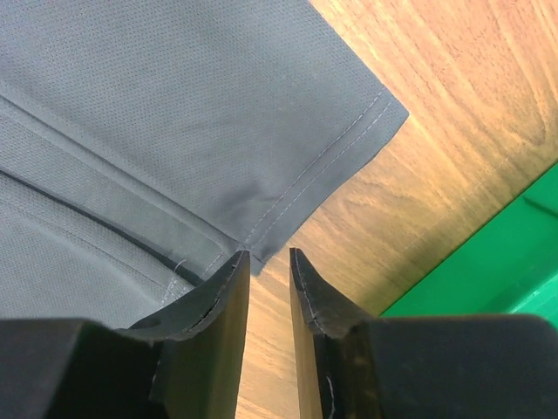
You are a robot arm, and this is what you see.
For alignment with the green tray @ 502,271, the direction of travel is right.
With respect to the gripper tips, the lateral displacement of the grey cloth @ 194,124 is 3.4 centimetres to the left.
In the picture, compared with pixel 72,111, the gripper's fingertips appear lower.
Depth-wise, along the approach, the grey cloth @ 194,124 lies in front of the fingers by 5.3 centimetres.
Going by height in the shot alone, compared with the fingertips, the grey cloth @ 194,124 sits higher.
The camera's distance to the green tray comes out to 17.6 centimetres.
